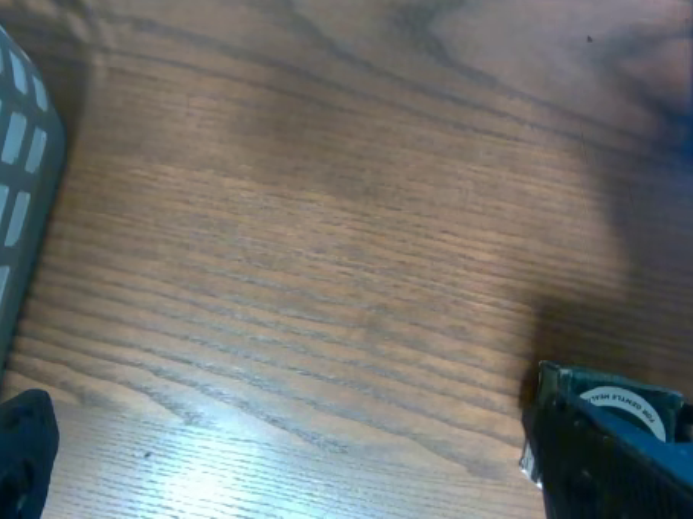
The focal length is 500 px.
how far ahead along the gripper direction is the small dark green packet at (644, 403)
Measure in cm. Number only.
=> 11.3
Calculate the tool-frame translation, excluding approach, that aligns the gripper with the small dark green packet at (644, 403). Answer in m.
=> 0.175 to the right, 0.105 down
